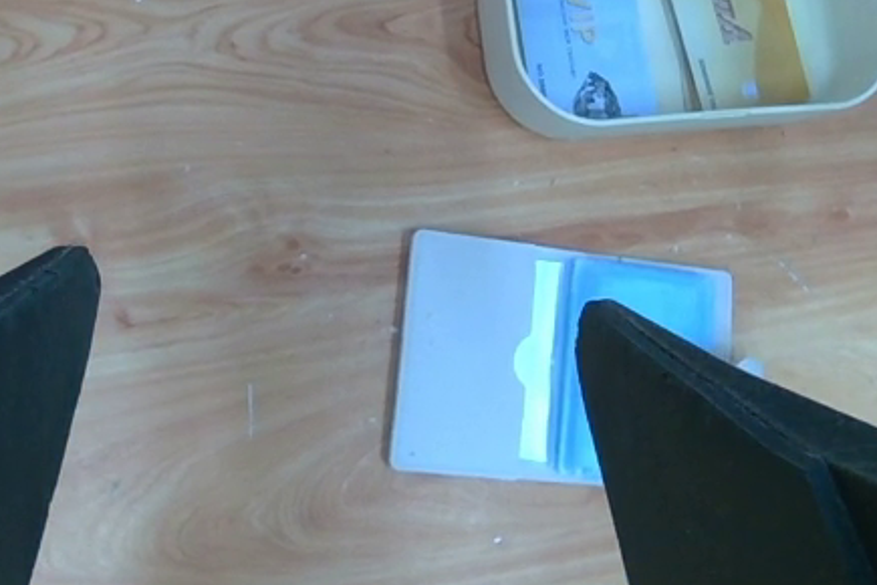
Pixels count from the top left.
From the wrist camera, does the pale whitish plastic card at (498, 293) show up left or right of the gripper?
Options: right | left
right
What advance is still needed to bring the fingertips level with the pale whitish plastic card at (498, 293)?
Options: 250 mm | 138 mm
138 mm
